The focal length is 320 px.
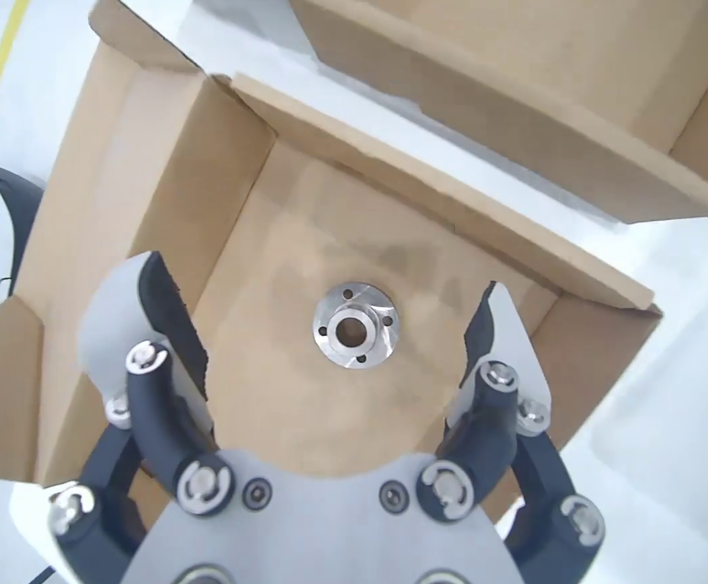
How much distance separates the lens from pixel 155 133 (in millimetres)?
162

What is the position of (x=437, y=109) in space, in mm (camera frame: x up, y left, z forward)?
(100, -46, 173)

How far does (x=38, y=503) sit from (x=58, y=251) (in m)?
0.266

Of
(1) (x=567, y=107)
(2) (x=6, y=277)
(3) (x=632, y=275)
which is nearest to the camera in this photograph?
(1) (x=567, y=107)

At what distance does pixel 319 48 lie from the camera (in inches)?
6.88

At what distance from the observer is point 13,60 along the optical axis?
996 millimetres

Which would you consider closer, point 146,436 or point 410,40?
point 146,436

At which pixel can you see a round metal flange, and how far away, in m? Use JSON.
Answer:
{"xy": [355, 329], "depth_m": 0.203}

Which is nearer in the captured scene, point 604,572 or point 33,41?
point 604,572

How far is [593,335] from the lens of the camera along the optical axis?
15.5cm

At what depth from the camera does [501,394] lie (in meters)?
0.080

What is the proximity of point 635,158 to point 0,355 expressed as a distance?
48.7 cm

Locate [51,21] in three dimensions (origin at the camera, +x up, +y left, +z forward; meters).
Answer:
(1.011, 1.127, 0.951)

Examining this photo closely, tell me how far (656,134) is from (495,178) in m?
0.090

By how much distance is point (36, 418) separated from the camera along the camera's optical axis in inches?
9.41

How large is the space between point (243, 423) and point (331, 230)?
0.519 ft

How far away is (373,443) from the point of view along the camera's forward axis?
224 millimetres

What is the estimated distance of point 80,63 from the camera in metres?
0.964
